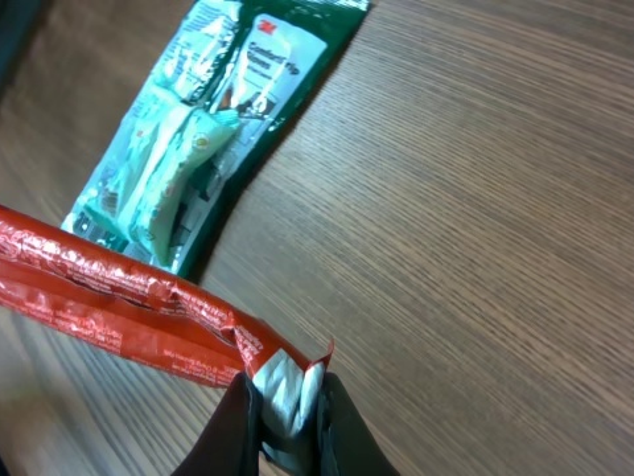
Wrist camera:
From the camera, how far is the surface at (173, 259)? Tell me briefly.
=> Estimated at 302 mm.
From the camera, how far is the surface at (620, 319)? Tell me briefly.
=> Estimated at 211 mm.
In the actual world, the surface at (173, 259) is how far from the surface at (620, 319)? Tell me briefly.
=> Roughly 264 mm.
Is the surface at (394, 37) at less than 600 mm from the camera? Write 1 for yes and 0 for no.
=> 1
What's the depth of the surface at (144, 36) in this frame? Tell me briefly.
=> 371 mm or so.
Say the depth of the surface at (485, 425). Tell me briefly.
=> Roughly 226 mm from the viewpoint.
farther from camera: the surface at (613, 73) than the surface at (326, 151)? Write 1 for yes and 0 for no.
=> 0
